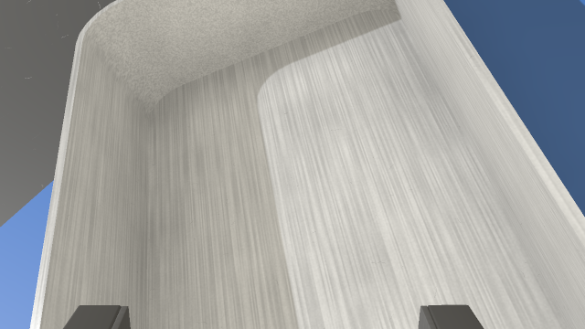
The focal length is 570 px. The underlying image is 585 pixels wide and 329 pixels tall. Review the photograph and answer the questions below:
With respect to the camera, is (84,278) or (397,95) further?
(397,95)

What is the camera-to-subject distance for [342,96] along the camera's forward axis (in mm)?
252

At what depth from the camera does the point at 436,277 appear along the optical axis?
7.29 inches

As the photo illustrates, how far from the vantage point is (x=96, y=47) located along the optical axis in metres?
0.26

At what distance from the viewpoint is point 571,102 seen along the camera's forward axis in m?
0.21

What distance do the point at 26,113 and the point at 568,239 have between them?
0.31 meters

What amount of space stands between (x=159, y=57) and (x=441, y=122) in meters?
0.14

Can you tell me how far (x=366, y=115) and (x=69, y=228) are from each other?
0.12 metres

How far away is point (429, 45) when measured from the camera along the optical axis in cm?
22.1

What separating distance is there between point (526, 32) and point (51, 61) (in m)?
0.29

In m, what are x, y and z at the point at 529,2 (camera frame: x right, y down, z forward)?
(0.106, -0.072, 0.252)

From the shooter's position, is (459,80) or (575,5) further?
(575,5)

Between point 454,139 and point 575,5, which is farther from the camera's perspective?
point 575,5

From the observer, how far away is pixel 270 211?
0.742 ft

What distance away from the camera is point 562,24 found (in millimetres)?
238

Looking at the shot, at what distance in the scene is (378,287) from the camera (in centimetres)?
19.0

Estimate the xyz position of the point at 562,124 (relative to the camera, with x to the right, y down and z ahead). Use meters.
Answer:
(0.099, -0.015, 0.208)
